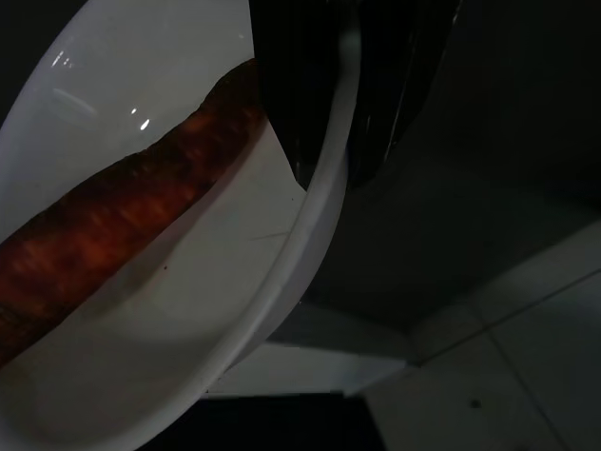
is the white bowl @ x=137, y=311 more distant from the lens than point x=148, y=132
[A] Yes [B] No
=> B
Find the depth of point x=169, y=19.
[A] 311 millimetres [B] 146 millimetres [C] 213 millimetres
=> B
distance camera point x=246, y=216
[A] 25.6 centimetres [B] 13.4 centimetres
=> B
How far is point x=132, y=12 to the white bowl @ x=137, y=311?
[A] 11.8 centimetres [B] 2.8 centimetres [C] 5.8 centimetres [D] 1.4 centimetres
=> A
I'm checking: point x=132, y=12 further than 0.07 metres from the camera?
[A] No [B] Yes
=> B
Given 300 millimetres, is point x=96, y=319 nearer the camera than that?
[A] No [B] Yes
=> B
